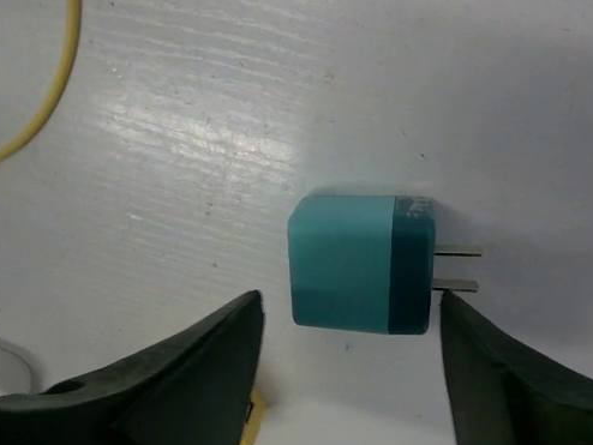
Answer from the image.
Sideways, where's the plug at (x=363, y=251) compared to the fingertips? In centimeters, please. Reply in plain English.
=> In the left-right direction, the plug at (x=363, y=251) is displaced from the claw by 0.4 cm right.
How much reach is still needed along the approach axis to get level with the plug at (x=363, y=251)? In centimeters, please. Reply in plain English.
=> In the pointing direction, the distance still to close between the jaws and the plug at (x=363, y=251) is 0.8 cm.
